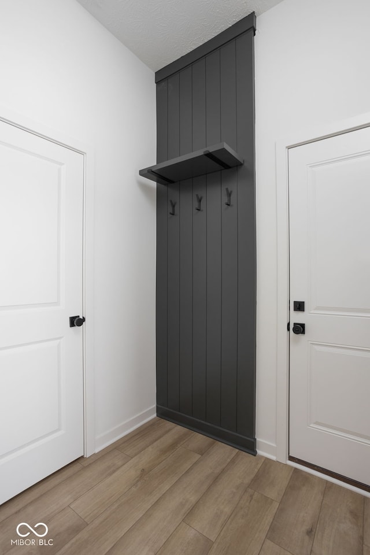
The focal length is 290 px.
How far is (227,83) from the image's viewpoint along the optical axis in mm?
2133

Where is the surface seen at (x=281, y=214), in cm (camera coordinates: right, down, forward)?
(64, -42, 191)

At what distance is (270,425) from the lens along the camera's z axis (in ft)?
6.43

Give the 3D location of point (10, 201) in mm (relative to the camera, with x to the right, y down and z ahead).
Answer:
(-947, -413, 1580)

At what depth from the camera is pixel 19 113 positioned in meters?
1.62

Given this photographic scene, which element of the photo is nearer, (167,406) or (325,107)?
(325,107)

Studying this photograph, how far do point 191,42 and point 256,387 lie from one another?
2.62m

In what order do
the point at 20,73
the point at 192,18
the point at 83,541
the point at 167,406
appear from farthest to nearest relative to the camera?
the point at 167,406 > the point at 192,18 > the point at 20,73 > the point at 83,541

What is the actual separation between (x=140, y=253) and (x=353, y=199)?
155 centimetres

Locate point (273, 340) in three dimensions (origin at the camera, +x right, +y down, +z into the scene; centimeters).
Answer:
(60, 43, 197)

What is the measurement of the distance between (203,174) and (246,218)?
1.72 ft

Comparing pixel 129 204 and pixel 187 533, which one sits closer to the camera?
pixel 187 533

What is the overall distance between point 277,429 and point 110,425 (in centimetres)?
118

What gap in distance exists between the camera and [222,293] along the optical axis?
7.09ft

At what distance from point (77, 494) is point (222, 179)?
219 cm

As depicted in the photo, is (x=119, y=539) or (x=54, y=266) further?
(x=54, y=266)

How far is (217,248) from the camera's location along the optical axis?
2182 millimetres

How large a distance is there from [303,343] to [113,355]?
4.41ft

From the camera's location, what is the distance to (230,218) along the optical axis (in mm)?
2119

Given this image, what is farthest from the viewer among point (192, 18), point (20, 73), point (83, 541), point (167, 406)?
point (167, 406)

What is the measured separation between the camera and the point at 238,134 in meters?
2.08

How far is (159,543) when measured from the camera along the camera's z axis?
1336 millimetres

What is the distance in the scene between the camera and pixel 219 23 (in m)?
2.07
